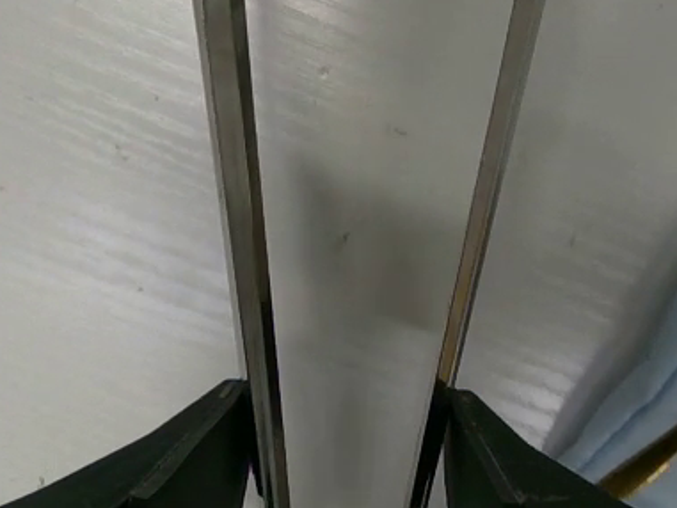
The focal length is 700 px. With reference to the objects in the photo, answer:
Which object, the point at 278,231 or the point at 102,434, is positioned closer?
the point at 278,231

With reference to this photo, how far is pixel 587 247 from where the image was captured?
5.94 inches

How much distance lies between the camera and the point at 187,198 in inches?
6.17

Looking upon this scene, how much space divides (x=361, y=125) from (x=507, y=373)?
0.219ft

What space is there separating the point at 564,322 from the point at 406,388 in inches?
1.59

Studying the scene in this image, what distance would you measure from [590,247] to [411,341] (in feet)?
0.149

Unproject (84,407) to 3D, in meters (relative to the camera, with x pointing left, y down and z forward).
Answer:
(0.065, 0.039, 0.178)

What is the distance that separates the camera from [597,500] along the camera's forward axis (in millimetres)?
82

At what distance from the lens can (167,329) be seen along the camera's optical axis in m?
0.168

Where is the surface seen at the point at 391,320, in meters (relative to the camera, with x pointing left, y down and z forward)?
(-0.012, 0.016, 0.161)

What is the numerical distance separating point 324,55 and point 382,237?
3.9cm

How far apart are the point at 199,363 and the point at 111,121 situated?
5.9 centimetres

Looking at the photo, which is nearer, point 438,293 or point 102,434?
point 438,293

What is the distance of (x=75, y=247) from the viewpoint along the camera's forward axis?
0.536ft

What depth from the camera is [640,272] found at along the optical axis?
151 mm

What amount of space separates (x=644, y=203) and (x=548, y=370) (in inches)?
1.72

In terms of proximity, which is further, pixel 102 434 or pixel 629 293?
pixel 102 434

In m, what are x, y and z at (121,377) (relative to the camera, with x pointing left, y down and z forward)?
(0.054, 0.031, 0.173)

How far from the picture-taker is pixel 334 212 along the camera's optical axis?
6.08 inches

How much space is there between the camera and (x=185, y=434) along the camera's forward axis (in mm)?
111

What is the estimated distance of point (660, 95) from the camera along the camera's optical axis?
0.458 ft
